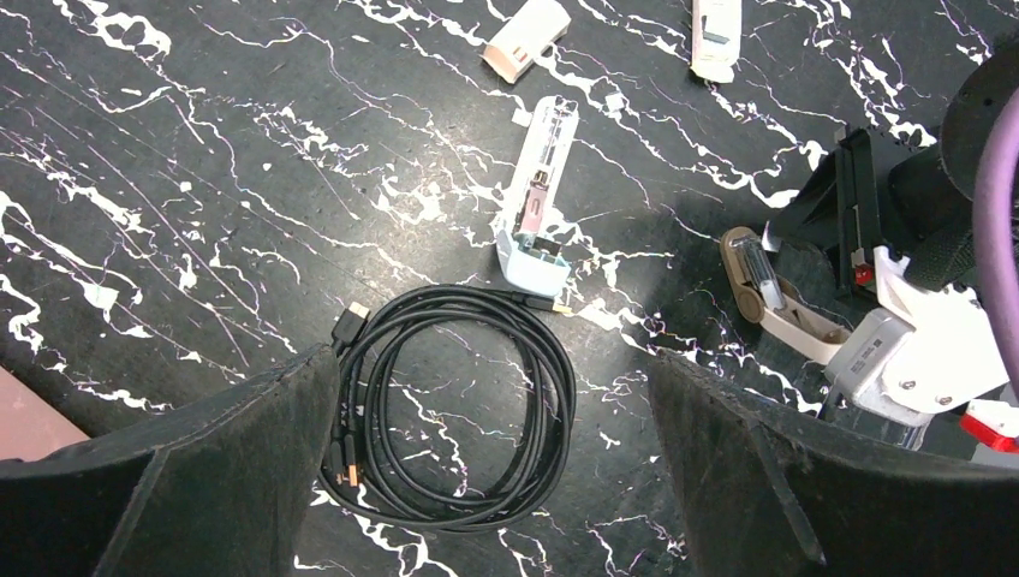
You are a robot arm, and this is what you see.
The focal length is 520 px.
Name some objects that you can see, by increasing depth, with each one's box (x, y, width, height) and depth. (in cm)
1. white electronic device: [496, 96, 83, 201]; 23.1 cm
2. coiled black cable: [318, 285, 258, 249]; 31.5 cm
3. white electronic device: [483, 0, 88, 84]; 33.3 cm
4. white electronic device: [691, 0, 50, 83]; 36.3 cm

